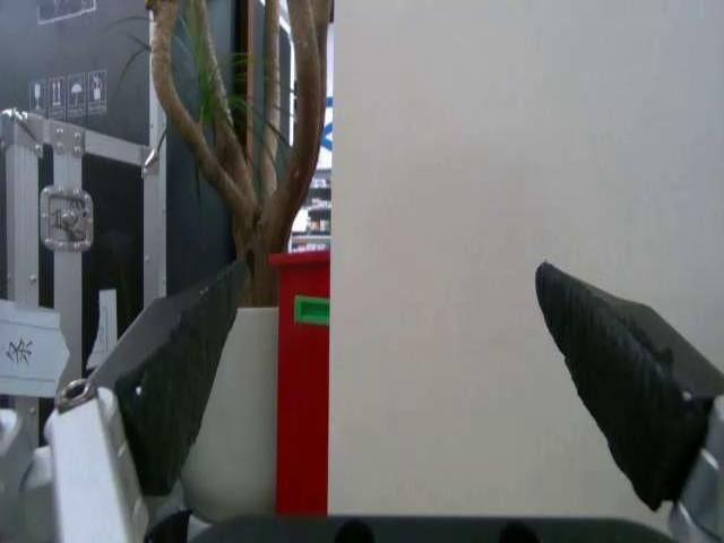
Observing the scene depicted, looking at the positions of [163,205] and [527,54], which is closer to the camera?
[527,54]

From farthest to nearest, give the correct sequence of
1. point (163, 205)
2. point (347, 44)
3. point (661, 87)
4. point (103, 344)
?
point (163, 205) → point (103, 344) → point (347, 44) → point (661, 87)

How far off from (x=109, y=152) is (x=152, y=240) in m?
0.144

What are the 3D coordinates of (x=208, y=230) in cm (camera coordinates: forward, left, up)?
(114.1, 47.5, 11.0)

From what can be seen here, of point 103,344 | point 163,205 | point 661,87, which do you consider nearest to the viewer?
point 661,87

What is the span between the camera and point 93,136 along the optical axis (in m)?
0.644

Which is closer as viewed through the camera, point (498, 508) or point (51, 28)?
point (498, 508)

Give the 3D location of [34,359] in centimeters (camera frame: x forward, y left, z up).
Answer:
(56.6, 51.1, -9.7)

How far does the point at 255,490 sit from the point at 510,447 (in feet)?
1.926

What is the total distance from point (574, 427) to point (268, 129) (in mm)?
891

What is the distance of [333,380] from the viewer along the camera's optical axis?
21.01 inches

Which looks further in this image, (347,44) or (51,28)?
(51,28)

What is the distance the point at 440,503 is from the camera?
1.615 ft

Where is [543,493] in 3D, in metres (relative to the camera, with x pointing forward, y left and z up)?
(0.453, -0.230, -0.203)

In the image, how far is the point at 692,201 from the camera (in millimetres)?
400

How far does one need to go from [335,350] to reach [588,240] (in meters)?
0.345

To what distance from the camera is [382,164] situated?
50.7 centimetres

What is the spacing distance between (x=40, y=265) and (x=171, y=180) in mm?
484

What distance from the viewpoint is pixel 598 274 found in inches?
16.92

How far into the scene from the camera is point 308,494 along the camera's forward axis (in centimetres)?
68.9

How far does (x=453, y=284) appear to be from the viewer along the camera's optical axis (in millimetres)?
482

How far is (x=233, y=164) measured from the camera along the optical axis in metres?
0.921

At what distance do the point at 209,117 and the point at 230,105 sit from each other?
5.8 centimetres
